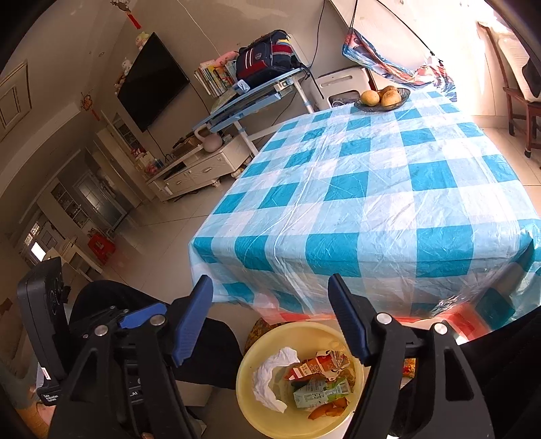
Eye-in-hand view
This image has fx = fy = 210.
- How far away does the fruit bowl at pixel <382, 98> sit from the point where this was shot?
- 357 mm
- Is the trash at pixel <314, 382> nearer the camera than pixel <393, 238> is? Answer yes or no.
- No
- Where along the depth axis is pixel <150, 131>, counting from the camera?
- 2218 mm
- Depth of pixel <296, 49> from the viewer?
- 966 mm
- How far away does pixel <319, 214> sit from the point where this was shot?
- 240 mm
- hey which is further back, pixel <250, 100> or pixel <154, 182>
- Pixel <154, 182>
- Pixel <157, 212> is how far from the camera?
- 2569 mm
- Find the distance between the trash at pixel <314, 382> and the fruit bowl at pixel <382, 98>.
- 672 mm
